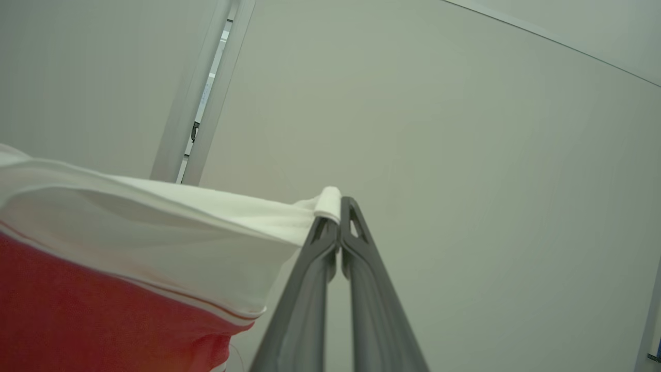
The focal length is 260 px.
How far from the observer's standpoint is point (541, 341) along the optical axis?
52.7cm

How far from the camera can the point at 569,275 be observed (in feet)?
1.755

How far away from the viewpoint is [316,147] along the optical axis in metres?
0.500

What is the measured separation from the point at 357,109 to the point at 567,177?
0.483m

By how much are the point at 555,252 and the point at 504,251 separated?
0.122 metres

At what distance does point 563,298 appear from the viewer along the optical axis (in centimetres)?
53.3

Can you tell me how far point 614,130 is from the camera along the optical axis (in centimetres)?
54.9

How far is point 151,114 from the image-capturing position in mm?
472

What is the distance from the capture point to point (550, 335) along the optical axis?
1.735 feet

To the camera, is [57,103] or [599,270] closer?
[57,103]

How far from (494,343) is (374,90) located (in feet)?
1.909

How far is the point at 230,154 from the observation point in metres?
0.488

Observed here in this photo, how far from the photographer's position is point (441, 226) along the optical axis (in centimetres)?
51.6

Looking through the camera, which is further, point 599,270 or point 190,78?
point 599,270

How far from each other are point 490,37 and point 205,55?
0.588 meters

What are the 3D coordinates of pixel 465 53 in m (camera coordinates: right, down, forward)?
(0.286, -0.274, 0.527)

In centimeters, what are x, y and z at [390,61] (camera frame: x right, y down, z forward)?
(12.3, -25.0, 51.4)

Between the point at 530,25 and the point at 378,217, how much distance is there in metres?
0.538

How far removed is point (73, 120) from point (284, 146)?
1.298 ft

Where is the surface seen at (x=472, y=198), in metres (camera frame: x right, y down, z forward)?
(0.294, 0.028, 0.521)
